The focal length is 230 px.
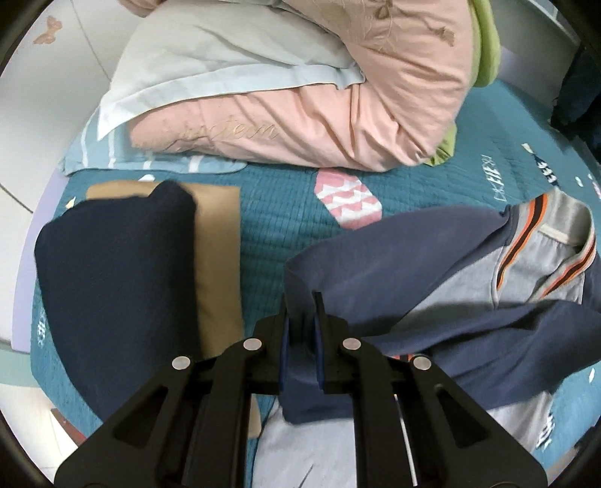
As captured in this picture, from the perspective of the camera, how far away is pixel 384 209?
0.874ft

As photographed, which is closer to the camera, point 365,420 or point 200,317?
point 365,420

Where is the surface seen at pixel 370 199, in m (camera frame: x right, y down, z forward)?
(0.085, -0.051, 0.270)

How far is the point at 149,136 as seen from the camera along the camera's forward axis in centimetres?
23.4

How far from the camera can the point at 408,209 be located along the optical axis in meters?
0.266

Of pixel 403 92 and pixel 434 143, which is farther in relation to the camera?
pixel 434 143

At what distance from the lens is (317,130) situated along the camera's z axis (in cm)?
21.8

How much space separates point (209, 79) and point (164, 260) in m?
0.201

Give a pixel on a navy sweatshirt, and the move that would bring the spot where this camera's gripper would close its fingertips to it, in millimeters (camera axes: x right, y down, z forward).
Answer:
(432, 263), offset (90, -20, 8)

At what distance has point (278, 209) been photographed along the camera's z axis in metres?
0.272

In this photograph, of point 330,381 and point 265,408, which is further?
point 265,408

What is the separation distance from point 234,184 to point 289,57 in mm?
173

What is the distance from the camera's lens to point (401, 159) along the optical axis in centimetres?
21.7

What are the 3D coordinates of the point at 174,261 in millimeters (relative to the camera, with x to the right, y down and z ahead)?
(-87, 14, 141)

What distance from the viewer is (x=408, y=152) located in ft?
0.690

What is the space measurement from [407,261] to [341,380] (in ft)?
0.322

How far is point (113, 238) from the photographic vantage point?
0.430 feet

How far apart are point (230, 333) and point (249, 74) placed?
0.257m
